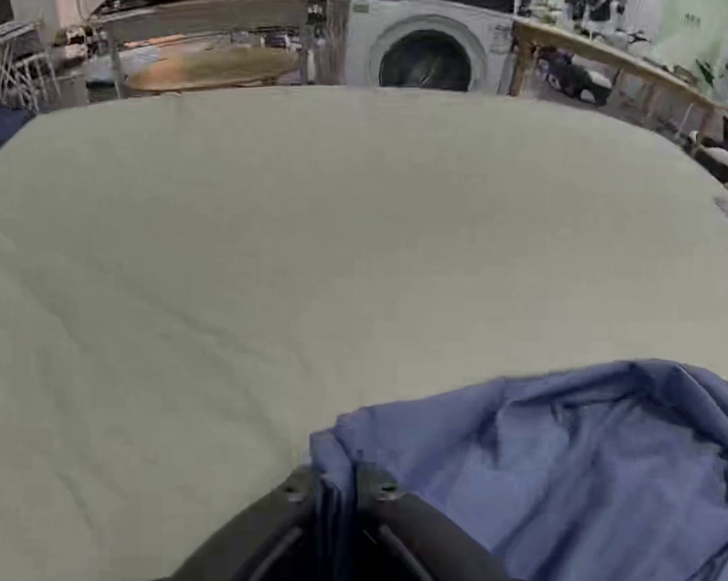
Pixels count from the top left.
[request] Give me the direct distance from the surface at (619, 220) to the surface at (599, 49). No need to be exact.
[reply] Looks like 129 centimeters.
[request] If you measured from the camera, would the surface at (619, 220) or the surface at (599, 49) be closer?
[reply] Looks like the surface at (619, 220).
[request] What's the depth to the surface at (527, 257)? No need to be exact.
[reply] About 35 centimeters.
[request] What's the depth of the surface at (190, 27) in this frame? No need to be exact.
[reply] That's 99 centimeters.
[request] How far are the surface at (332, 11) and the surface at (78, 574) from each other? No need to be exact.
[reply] Just about 150 centimeters.
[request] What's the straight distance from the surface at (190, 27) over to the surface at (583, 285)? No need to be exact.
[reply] Close to 135 centimeters.
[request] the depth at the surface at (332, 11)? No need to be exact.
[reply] Around 110 centimeters.
